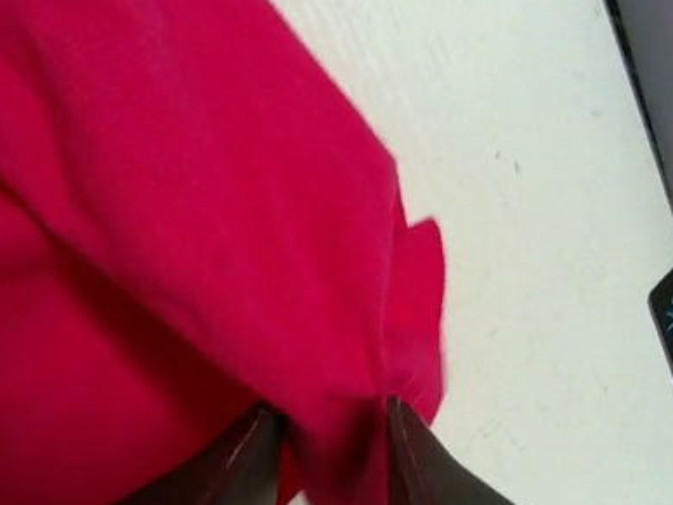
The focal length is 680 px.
- Is the red cloth at (x=103, y=217) left or right of the robot hand?
- In the photo, the red cloth at (x=103, y=217) is found to the left of the gripper.
- How much further along its pointing direction must the tool tip go to reach the level of the red cloth at (x=103, y=217)? In centimeters, please.
- Depth-wise, along the approach, the red cloth at (x=103, y=217) lies in front of the fingers by 2.2 centimetres.
